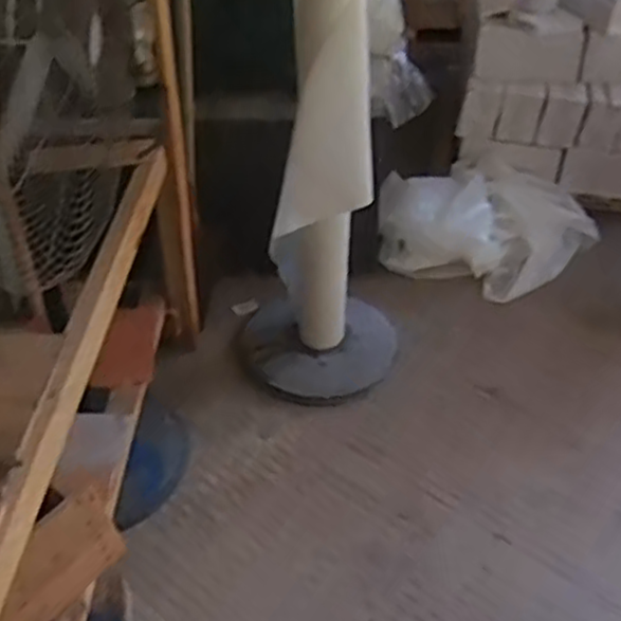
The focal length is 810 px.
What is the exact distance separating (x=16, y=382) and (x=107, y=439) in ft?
2.16

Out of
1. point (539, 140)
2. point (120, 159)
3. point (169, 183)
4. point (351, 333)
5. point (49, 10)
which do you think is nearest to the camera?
point (49, 10)

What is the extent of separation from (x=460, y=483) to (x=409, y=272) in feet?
2.75

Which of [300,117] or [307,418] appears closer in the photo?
[300,117]

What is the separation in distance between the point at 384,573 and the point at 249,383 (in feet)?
2.22

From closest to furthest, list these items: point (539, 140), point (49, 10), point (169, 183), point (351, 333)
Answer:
point (49, 10), point (169, 183), point (351, 333), point (539, 140)

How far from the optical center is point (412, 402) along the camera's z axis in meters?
2.12

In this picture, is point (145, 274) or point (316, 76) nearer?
point (316, 76)

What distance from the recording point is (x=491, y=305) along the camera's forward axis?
2428 mm

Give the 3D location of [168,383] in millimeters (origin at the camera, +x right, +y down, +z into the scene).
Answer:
(-363, 187, 2072)

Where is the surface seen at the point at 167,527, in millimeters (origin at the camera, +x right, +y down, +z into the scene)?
(-313, 475, 1778)

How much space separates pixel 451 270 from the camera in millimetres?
2548

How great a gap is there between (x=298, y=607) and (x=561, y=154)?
1.85m

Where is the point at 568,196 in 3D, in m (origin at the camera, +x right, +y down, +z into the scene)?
(0.892, -0.395, 2.788)

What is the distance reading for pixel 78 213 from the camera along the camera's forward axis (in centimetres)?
137.2

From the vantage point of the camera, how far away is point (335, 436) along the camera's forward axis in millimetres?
2000

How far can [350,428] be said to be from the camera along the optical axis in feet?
6.62

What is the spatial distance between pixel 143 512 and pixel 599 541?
960 mm

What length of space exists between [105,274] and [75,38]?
0.41m

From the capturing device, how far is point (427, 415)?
2.06 m

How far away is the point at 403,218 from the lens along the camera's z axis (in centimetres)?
254.3

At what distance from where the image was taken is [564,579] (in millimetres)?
1667

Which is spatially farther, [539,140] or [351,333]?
[539,140]
